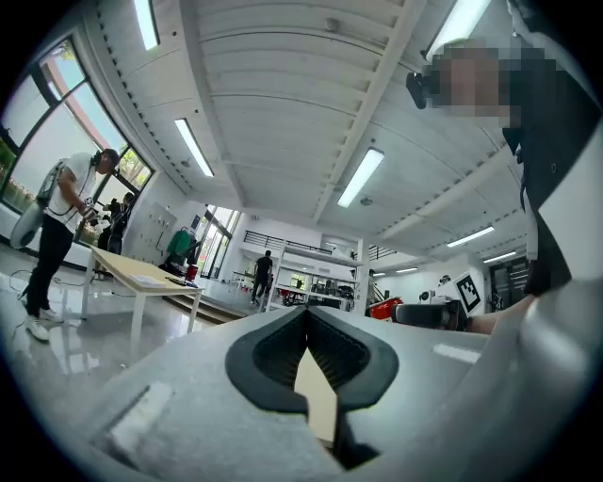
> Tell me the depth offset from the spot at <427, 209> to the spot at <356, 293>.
0.73m
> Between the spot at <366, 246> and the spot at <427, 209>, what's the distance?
1.74m
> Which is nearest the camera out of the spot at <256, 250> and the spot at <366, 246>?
the spot at <366, 246>
